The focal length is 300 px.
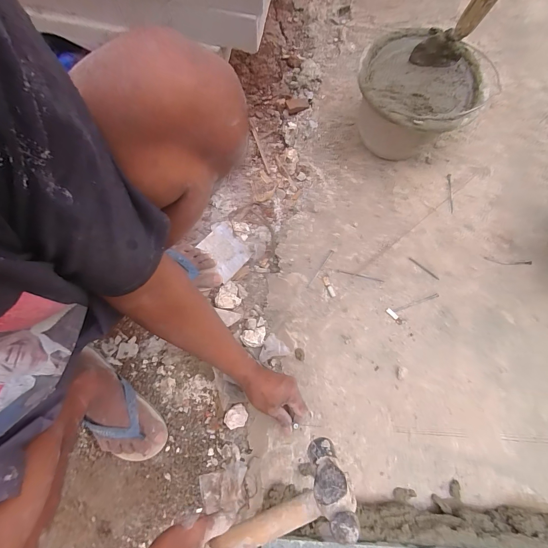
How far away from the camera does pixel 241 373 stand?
47.1 cm

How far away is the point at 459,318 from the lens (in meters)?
0.624

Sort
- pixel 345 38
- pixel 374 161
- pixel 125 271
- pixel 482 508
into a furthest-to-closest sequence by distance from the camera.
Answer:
pixel 345 38, pixel 374 161, pixel 482 508, pixel 125 271

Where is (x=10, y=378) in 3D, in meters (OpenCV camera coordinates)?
(-0.204, 0.081, 0.232)

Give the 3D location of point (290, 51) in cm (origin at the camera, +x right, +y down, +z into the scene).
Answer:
(4.5, -59.1, 80.0)

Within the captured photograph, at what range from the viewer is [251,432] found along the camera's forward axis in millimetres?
587

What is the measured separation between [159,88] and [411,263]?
1.954ft

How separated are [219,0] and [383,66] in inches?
13.25

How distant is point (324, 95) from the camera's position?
0.770 m

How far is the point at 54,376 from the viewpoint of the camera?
27.1cm

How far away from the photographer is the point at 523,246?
67.1 cm

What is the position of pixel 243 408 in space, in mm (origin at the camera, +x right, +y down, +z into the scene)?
(-59, 265, 594)

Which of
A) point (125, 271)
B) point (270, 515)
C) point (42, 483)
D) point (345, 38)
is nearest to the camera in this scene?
point (125, 271)

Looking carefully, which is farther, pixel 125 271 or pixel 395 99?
pixel 395 99

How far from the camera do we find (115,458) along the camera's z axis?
1.844 feet

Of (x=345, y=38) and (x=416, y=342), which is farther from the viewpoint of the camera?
(x=345, y=38)

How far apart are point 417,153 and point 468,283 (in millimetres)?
323

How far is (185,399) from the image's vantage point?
60.7cm

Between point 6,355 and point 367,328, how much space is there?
1.823 feet

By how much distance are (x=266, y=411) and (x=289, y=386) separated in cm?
5.4

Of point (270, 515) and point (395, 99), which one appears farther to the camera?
point (395, 99)

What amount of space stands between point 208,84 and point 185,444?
0.604m

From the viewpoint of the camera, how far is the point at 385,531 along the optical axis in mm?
474
